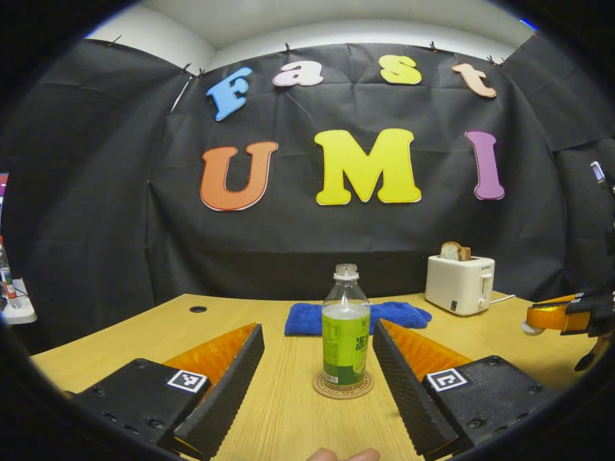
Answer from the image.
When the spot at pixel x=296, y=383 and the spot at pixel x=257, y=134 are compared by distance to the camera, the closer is the spot at pixel x=296, y=383.
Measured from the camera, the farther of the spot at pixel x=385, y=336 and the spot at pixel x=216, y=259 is the spot at pixel x=216, y=259.
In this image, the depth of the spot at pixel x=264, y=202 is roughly 66.5 cm.
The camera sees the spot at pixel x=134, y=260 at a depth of 60.1 cm.
